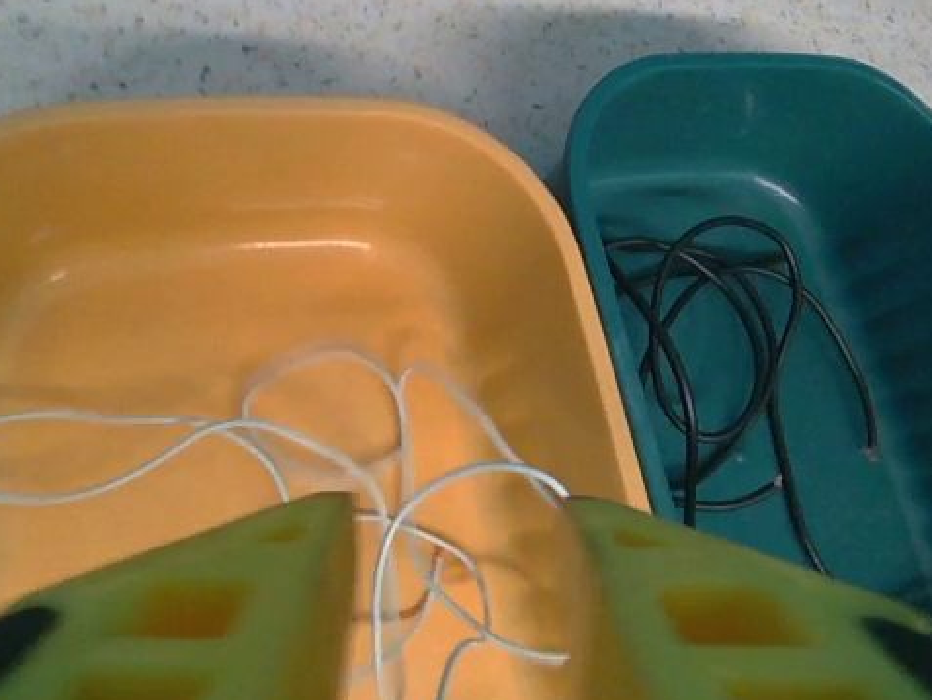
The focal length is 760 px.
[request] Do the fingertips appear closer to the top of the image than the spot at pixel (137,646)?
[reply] yes
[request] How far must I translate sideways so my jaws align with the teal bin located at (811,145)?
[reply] right 13.5 cm
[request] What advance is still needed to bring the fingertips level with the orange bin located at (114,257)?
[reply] about 12.2 cm
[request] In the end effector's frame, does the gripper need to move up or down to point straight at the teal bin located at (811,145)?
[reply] down
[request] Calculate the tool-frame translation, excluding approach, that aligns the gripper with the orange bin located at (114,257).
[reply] left 9.7 cm; down 2.5 cm
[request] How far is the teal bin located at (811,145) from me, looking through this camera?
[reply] about 29.0 cm
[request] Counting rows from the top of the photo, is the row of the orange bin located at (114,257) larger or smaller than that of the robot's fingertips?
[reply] smaller
